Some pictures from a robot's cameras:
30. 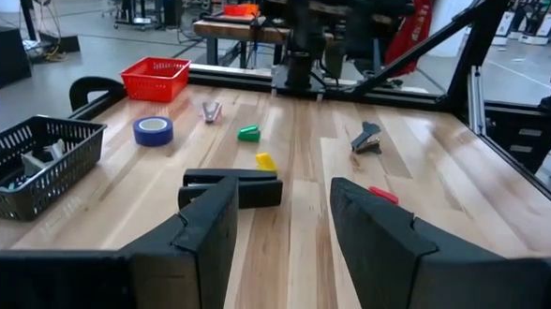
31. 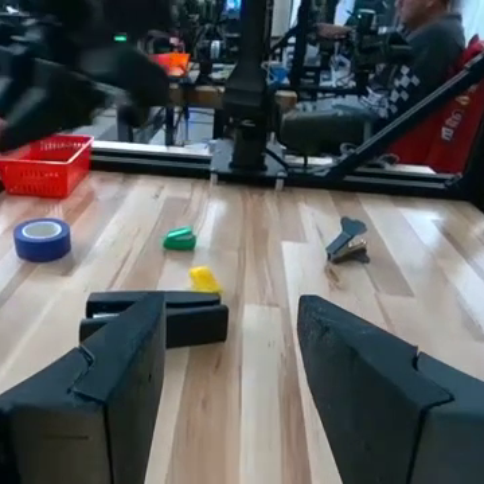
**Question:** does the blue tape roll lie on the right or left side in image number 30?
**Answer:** Left.

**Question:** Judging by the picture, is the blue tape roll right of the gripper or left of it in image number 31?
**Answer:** Left.

